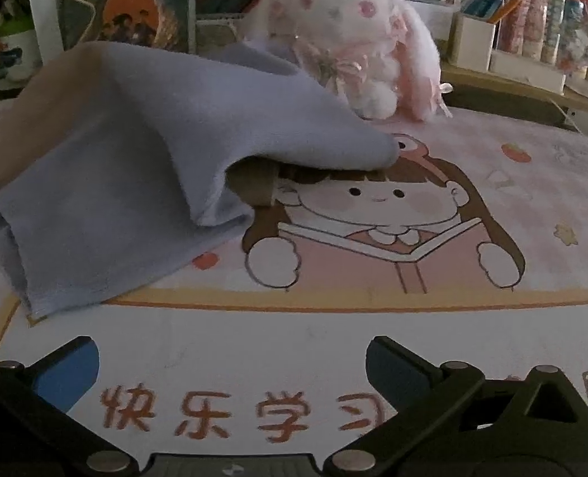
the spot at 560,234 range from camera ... 0.303m
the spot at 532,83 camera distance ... 0.484m
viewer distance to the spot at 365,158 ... 0.324m
